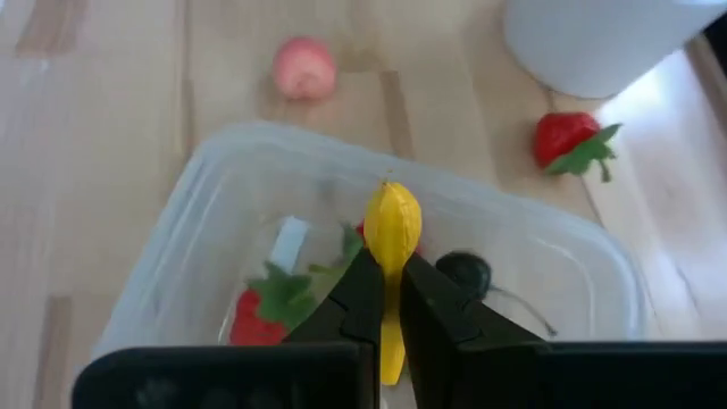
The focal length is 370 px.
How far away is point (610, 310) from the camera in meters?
0.137

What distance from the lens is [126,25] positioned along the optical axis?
0.687ft

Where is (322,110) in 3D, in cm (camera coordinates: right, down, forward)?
(-2.2, -5.2, 20.6)

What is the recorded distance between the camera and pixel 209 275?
14.8 cm

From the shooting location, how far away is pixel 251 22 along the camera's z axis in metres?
0.221

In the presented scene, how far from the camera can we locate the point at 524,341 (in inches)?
2.38

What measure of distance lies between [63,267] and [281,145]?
117mm

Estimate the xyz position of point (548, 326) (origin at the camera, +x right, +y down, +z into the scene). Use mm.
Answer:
(83, 55, 164)

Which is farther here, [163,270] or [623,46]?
[623,46]

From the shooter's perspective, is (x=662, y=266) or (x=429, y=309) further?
(x=662, y=266)

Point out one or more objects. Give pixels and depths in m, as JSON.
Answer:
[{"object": "tupperware", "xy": [205, 205], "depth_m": 0.134}]

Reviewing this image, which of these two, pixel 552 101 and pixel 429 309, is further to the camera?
pixel 552 101

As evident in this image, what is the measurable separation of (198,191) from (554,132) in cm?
17.7

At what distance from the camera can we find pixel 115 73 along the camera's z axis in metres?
0.199

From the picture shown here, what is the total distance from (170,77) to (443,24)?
0.169 m

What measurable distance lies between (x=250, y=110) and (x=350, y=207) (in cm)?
8.2

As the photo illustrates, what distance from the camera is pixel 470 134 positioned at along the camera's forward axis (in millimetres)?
214

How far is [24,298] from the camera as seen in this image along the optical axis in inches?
6.24
